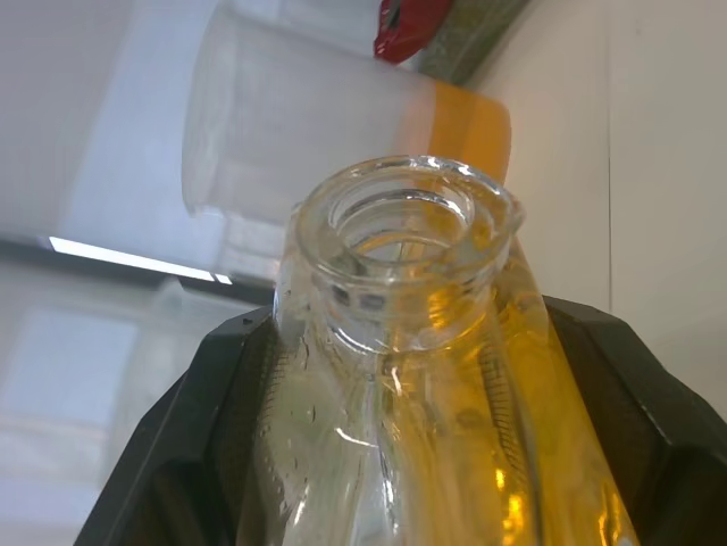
(1) What's nearer the camera in this picture, the surface at column 277, row 507 or the surface at column 230, row 185?
Solution: The surface at column 277, row 507.
(2) If I'm looking through this camera, how far away is the surface at column 223, row 259?
Solution: 76.9 cm.
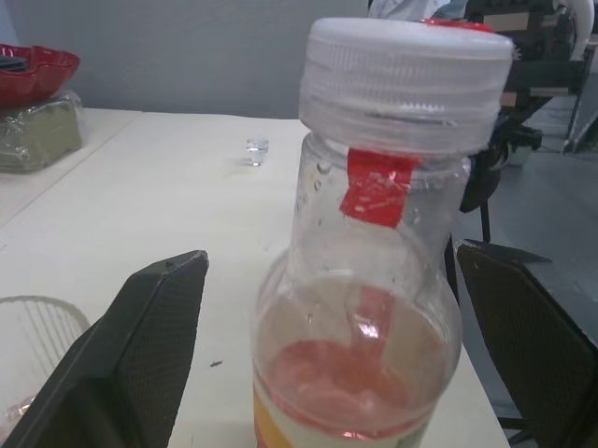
(3) What's nearer the camera in this picture, the surface at column 48, row 223 or the surface at column 26, row 340?
Solution: The surface at column 26, row 340.
(4) If I'm looking through this camera, how far away is the surface at column 562, row 22?
Solution: 16.2 cm.
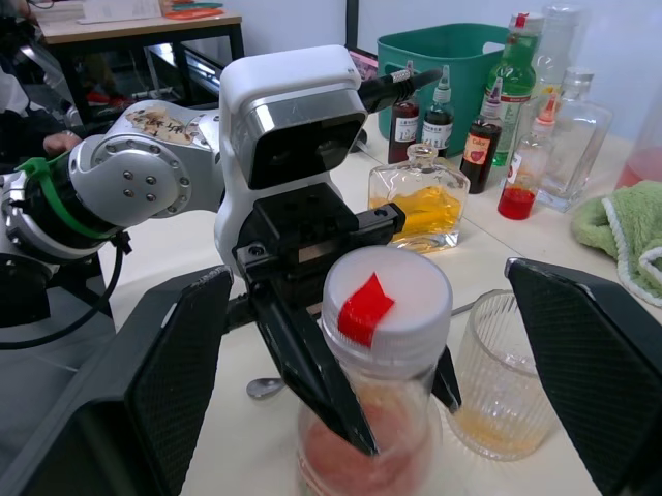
(5) What's nearer the camera in this picture, the surface at column 249, row 167 or the surface at column 629, row 337?
Solution: The surface at column 629, row 337.
(6) If I'm looking through this camera, how far away is the surface at column 126, row 180?
Solution: 23.1 cm.
